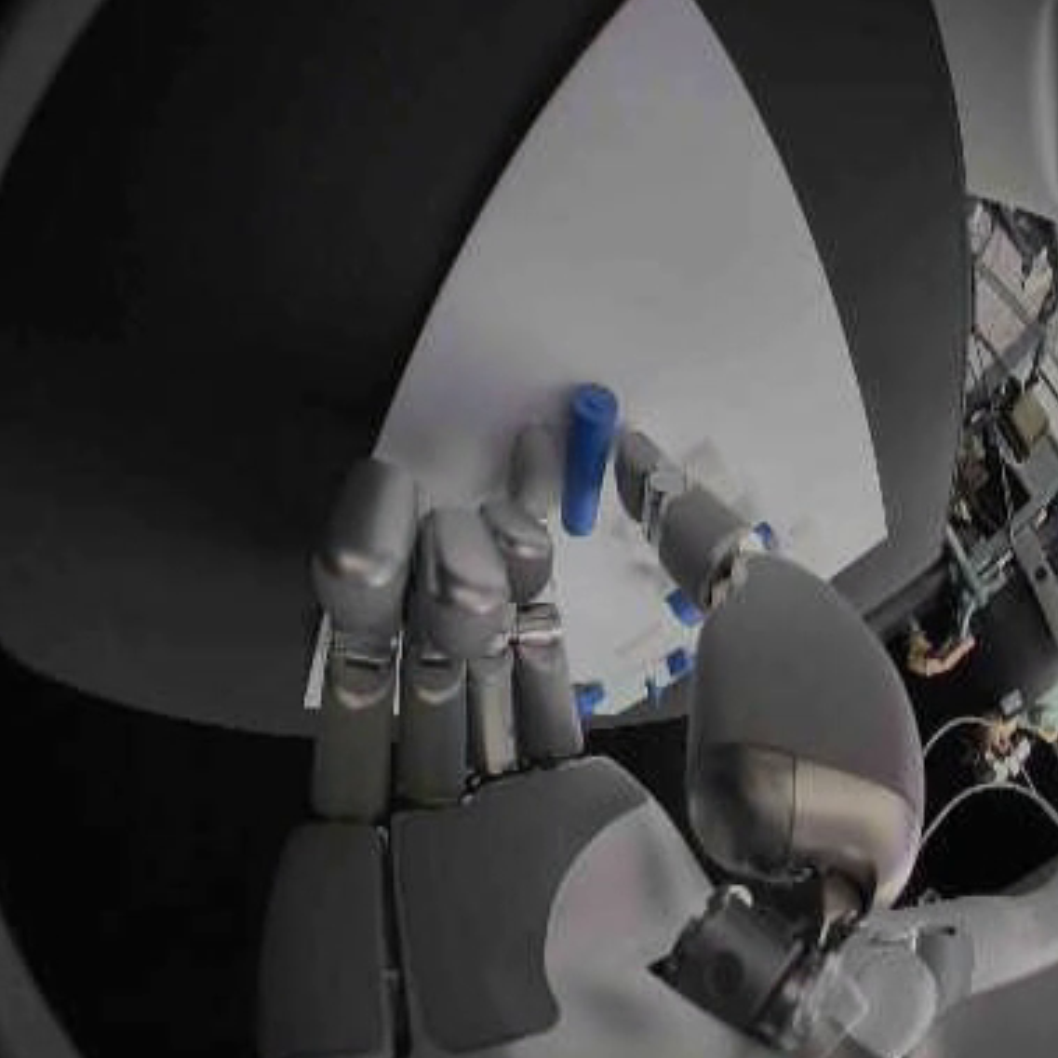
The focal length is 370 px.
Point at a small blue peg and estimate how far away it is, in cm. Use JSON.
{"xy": [590, 462], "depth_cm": 12.2}
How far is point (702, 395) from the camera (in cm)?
12.8
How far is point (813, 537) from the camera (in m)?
0.229
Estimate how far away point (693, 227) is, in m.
0.084
